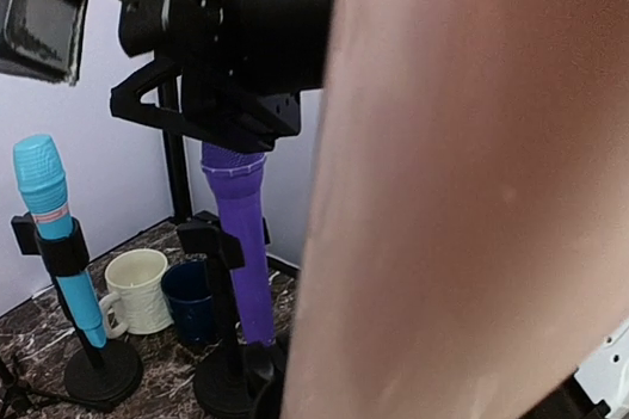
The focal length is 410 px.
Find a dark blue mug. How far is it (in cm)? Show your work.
Position in the image: (185, 283)
Edges: (180, 264), (197, 343)
Size in the image = sqrt((197 - 180)**2 + (343 - 264)**2) = 81 px
Real size ~ 10.9 cm
Depth = focal length * real size / size in the image = 410 * 10.9 / 81 = 55.2 cm
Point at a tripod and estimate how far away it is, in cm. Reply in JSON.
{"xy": [18, 400], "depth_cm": 36.0}
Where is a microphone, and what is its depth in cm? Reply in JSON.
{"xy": [42, 182], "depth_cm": 28.6}
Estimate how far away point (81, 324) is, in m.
0.38
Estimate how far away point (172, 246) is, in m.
0.73
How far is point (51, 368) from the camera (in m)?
0.47
